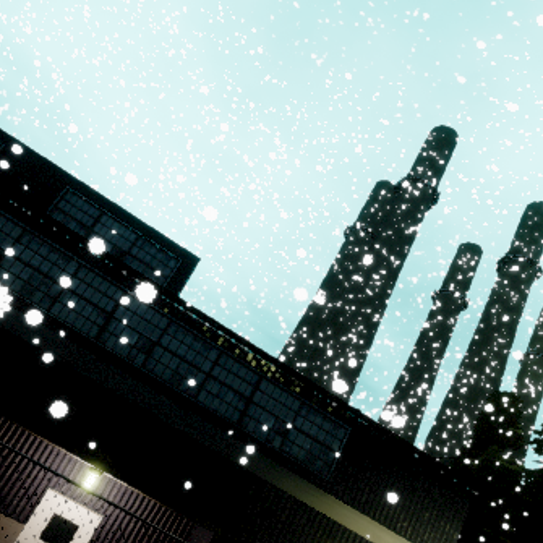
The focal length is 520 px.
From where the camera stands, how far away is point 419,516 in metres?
12.7

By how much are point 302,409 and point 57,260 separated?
690 centimetres

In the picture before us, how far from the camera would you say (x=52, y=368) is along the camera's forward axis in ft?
35.9

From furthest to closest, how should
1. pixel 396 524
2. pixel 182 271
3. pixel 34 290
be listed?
pixel 182 271 > pixel 396 524 > pixel 34 290

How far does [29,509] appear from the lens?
11.4m

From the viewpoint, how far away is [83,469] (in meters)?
12.1

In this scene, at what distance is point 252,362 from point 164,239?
5.61m

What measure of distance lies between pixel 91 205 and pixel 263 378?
772 centimetres

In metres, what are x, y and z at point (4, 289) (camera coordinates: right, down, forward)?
(-1.26, 0.09, 2.39)

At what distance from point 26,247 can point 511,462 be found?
85.4 ft

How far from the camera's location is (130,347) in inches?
467

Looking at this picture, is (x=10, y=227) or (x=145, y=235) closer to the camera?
(x=10, y=227)

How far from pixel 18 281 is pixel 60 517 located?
18.9 feet

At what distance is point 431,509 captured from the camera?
12.9 metres

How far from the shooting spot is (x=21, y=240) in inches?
469

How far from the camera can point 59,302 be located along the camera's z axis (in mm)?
11678

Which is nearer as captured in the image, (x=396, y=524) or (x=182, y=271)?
(x=396, y=524)

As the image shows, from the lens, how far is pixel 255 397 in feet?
40.9

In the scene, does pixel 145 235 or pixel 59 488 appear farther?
pixel 145 235

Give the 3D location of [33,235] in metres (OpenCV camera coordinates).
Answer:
(-5.52, -0.74, 12.04)

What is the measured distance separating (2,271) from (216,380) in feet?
17.8

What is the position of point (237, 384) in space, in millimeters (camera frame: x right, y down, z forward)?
(-860, 2840, 12440)

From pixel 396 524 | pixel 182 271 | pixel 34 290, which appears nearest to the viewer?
pixel 34 290
